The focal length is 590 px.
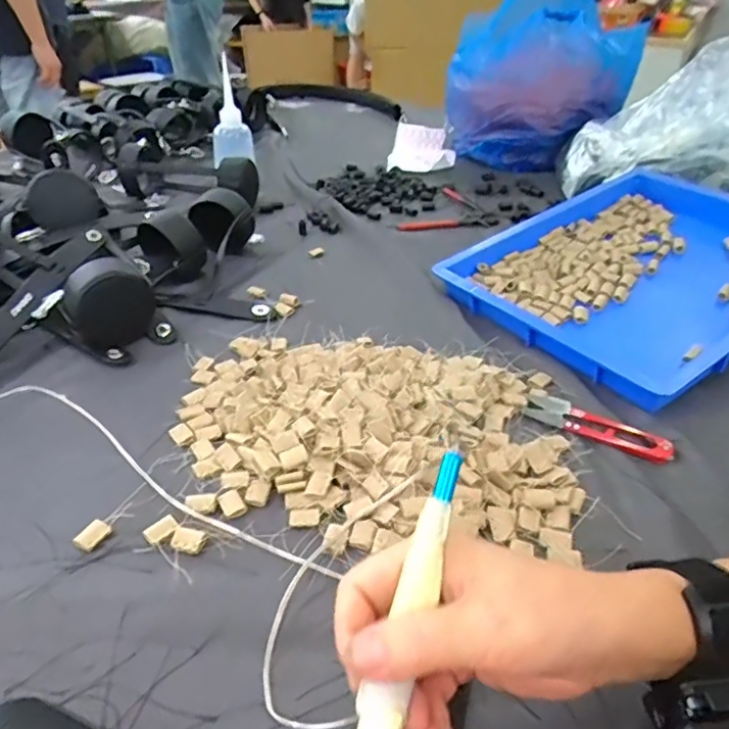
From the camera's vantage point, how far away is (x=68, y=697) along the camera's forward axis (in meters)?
0.305

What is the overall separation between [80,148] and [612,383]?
0.945 m

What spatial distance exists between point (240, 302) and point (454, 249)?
28.1 centimetres

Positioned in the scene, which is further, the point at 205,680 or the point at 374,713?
the point at 205,680

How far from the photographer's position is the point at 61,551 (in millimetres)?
374

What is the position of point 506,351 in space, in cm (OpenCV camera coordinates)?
(13.2, -1.2, 54.8)

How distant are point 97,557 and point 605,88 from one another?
0.957 metres

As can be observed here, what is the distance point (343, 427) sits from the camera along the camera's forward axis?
43.7cm

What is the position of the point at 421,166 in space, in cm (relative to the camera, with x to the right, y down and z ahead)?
(9.6, -33.4, 100.0)

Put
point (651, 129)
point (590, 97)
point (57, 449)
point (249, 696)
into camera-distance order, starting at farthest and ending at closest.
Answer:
1. point (590, 97)
2. point (651, 129)
3. point (57, 449)
4. point (249, 696)

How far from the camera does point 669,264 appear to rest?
0.658m

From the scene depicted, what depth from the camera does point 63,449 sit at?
44.4cm

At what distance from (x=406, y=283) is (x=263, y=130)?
667 mm

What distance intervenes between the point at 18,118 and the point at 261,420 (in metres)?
0.830

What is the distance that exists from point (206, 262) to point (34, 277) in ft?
0.596

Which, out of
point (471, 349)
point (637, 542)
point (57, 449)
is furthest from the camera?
point (471, 349)

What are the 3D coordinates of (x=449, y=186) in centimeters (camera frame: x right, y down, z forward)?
(13.3, -27.8, 92.3)

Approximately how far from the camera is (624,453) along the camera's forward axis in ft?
1.448

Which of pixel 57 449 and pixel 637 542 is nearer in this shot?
pixel 637 542

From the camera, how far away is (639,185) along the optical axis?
0.781 meters

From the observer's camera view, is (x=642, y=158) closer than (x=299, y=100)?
Yes

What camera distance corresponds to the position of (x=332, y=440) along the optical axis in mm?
430

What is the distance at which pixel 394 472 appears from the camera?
1.340 feet
